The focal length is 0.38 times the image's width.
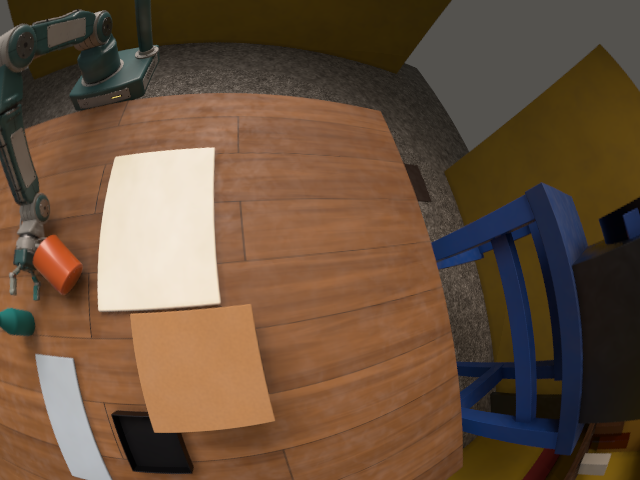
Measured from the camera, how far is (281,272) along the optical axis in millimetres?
505

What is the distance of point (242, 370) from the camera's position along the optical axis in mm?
280

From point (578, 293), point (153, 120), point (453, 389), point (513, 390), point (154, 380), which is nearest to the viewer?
point (154, 380)

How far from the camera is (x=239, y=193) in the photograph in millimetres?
531

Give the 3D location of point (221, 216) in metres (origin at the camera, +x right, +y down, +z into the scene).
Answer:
(-0.216, -0.051, 0.499)

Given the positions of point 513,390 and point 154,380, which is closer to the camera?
point 154,380

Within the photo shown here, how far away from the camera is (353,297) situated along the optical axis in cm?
54.1

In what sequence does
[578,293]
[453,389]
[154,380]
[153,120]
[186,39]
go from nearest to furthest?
[154,380], [578,293], [153,120], [453,389], [186,39]

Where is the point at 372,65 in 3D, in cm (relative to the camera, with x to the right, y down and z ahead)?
(67.1, -223.1, 249.3)

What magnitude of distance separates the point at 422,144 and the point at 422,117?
1.753 feet

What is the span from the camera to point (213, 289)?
437mm

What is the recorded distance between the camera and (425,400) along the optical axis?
508 millimetres

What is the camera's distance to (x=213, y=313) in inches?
11.56

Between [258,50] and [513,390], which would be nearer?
[513,390]

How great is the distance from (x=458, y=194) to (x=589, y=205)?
125.4cm

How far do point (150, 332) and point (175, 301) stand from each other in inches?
6.21

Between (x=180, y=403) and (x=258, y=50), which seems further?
(x=258, y=50)

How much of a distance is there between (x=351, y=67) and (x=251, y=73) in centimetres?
123.6

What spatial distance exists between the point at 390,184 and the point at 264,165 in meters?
0.37

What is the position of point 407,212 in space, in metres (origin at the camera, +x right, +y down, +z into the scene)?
(0.260, -0.082, 0.687)

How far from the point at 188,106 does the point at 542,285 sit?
2.30 m

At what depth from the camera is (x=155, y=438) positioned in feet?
0.95

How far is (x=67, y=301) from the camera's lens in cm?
30.8
